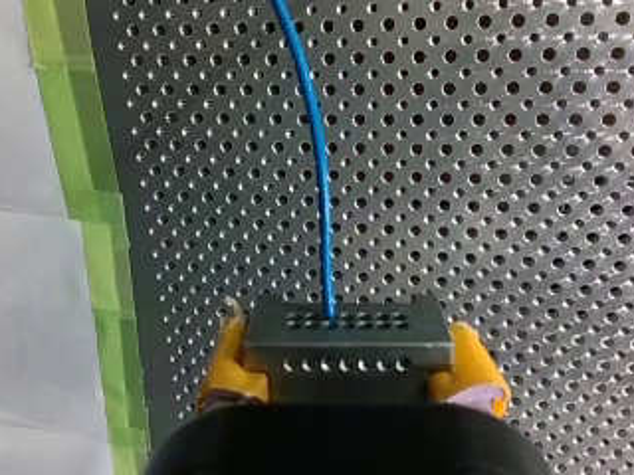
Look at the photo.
**Question:** is the spot at pixel column 159, row 32 closer than 60 centimetres to the camera
**Answer:** Yes.

**Question:** is the connector seen at column 347, row 347 closer than 20 centimetres to the camera
**Answer:** Yes.

**Question:** is the spot at pixel column 24, row 22 closer than 100 centimetres to the camera
**Answer:** Yes.

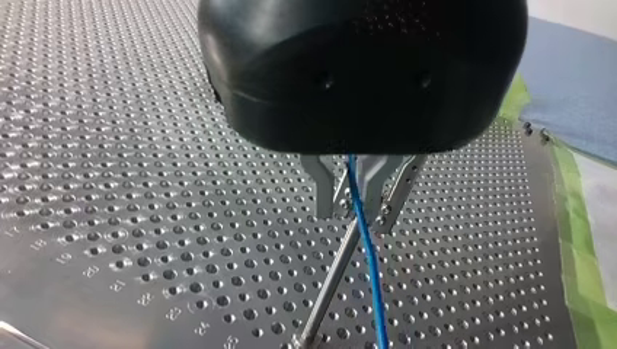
**Question:** is the spot at pixel column 267, row 295 closer than 46 centimetres to the camera
**Answer:** Yes.

**Question:** is the spot at pixel column 124, row 227 closer than 19 centimetres to the camera
**Answer:** No.

**Question:** is the post seen at column 335, row 277 closer than 14 centimetres to the camera
**Answer:** No.

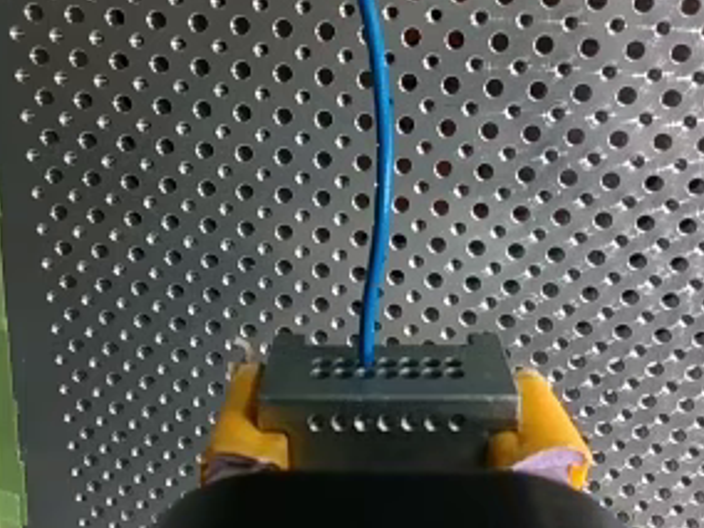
**Question:** is the spot at pixel column 231, row 192 closer than 29 centimetres to the camera
**Answer:** No.

**Question:** is the spot at pixel column 638, row 152 closer than 20 centimetres to the camera
**Answer:** No.

**Question:** is the spot at pixel column 261, row 296 closer than 94 centimetres to the camera
**Answer:** Yes.

